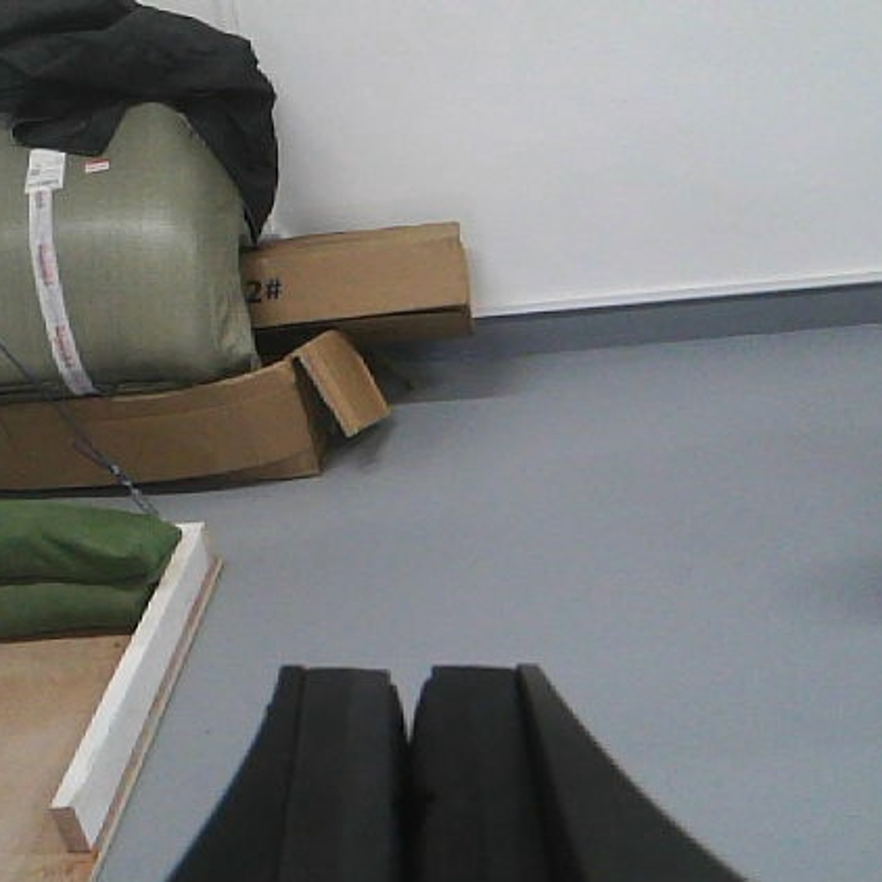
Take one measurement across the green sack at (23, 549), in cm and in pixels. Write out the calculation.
Real size ≈ 13.6 cm
Opposite edges: (22, 500), (24, 579)
Size in the image = √((24 - 22)² + (579 - 500)²) = 79 px
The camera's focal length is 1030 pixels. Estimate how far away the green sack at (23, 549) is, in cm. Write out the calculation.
Depth = focal length × real size / size in the image = 1030 × 13.6 / 79 = 177.3 cm
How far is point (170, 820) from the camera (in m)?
1.333
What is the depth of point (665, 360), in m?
2.403
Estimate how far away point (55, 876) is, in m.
1.258
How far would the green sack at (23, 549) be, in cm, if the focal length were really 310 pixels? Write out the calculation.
Depth = focal length × real size / size in the image = 310 × 13.6 / 79 = 53.4 cm
